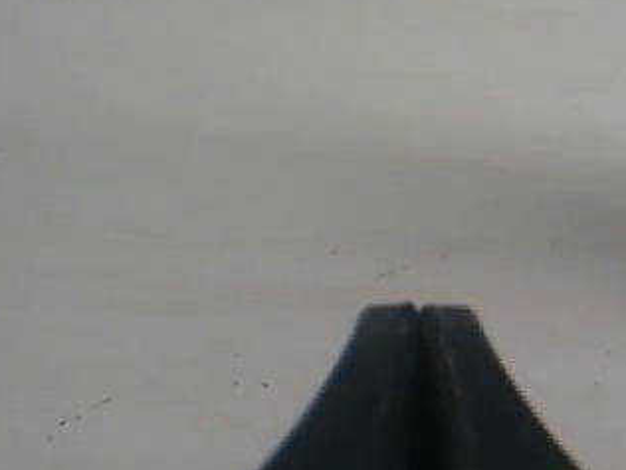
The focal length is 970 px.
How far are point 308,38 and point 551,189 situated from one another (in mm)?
165

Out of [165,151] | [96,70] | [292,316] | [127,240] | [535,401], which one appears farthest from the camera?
[96,70]

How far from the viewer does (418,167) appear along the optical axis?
1.408 feet

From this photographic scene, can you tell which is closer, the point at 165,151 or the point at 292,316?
the point at 292,316

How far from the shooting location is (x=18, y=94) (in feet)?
1.552

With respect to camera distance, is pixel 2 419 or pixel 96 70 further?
pixel 96 70

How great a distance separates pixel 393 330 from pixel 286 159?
329mm

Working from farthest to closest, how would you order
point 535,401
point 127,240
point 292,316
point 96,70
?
point 96,70 > point 127,240 > point 292,316 > point 535,401

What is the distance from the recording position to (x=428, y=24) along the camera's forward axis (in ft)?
1.715

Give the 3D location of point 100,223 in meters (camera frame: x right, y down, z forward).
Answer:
(-0.085, -0.006, 0.405)

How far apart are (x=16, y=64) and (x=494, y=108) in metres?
0.235

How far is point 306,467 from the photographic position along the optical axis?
3.28 inches

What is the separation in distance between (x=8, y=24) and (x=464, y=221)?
271 mm

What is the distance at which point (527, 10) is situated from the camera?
53.5 cm

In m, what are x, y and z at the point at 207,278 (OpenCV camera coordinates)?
(-0.040, 0.016, 0.381)

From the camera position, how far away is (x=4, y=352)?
357 millimetres

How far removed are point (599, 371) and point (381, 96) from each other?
0.185 meters

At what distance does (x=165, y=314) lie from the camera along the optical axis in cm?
36.8

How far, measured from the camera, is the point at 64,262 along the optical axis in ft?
1.277

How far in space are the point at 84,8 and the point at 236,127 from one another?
0.462 feet

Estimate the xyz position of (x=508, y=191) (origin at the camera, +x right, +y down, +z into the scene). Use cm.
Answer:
(8.4, -1.8, 41.7)

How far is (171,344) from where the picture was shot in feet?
1.172

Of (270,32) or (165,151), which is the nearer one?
(165,151)
